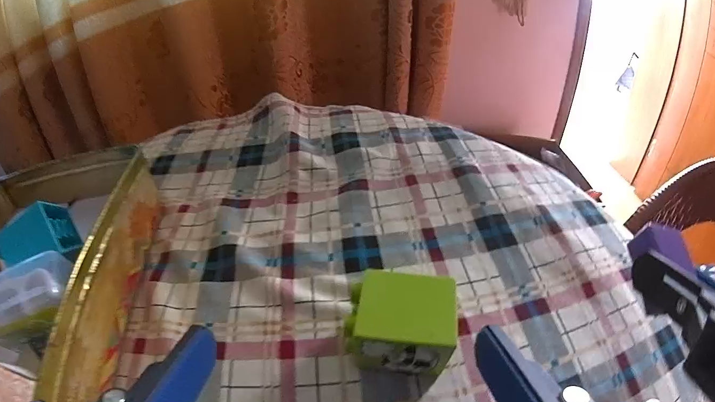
how wide the small framed box near column 402, row 323 is?
4.1 centimeters
What's the camera's distance to the small framed box near column 402, row 323?
11.6 centimeters
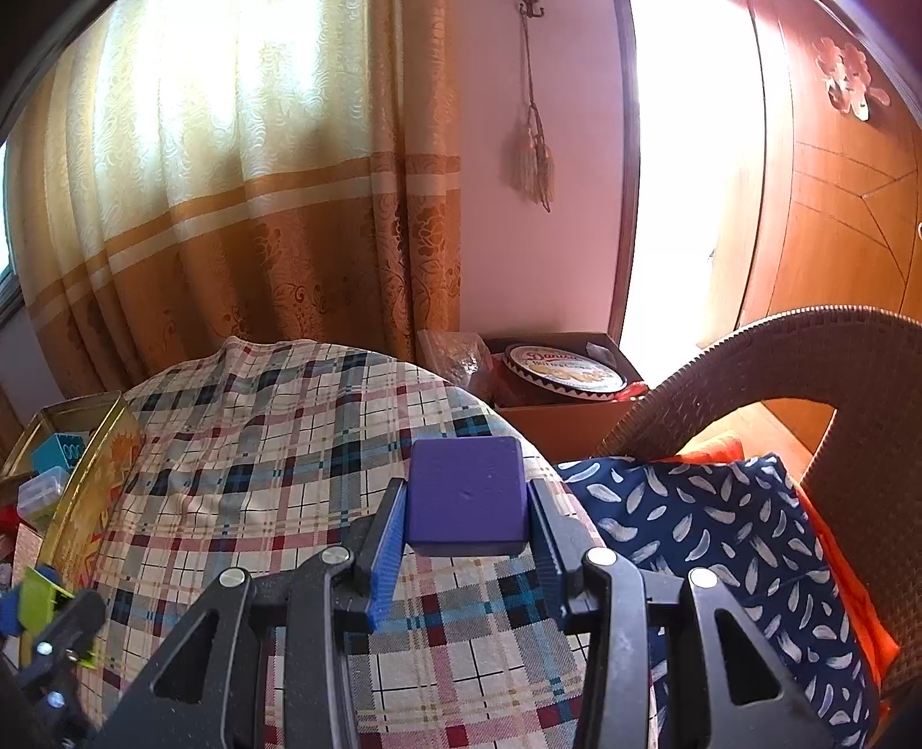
how wide the purple cube near column 465, row 495 is?
3.8 centimeters
What's the camera's distance to the plaid bedcover near column 270, row 446?
22.5 centimeters
